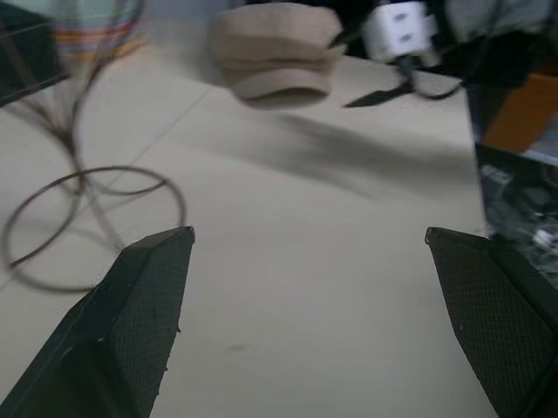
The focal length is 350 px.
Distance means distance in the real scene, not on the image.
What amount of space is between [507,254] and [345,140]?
40.9 centimetres

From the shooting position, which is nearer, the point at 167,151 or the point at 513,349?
the point at 513,349

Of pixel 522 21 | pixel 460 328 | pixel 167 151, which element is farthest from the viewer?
pixel 167 151

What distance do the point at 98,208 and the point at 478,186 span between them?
1.421 feet

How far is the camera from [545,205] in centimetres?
98.7

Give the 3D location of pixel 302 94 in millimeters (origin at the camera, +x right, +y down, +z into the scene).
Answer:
(38, -188, 550)

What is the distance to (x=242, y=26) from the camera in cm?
50.8

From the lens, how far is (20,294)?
275mm

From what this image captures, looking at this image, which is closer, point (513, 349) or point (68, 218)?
point (513, 349)

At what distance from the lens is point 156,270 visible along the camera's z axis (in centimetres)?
7.4

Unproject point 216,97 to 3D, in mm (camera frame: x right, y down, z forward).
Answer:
(-96, -174, 523)

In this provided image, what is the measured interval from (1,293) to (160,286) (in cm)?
28.5

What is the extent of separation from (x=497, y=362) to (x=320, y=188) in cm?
32.5

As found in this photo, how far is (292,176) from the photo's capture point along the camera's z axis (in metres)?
0.40

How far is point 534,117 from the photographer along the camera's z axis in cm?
85.4

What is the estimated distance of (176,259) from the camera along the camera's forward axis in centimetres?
8.8

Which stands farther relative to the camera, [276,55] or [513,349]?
[276,55]

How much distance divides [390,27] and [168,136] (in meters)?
0.29

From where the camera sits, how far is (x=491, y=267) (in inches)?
2.85

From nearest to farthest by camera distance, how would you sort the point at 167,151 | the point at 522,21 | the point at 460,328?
the point at 460,328
the point at 522,21
the point at 167,151

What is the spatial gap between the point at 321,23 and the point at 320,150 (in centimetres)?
23.9

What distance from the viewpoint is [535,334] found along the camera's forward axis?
0.200ft

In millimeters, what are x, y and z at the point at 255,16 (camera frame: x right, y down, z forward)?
(-36, -292, 510)
